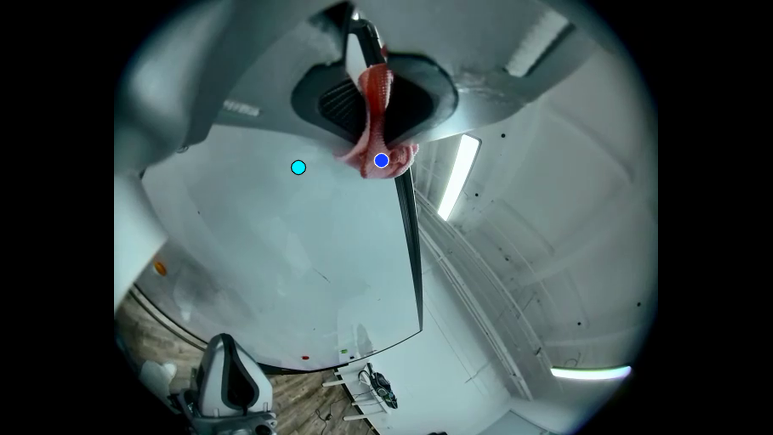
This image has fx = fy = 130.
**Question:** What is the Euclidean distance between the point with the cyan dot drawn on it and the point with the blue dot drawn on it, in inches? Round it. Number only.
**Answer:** 3

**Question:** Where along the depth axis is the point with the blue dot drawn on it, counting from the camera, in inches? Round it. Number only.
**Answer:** 4

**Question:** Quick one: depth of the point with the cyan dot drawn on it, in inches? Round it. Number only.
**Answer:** 4

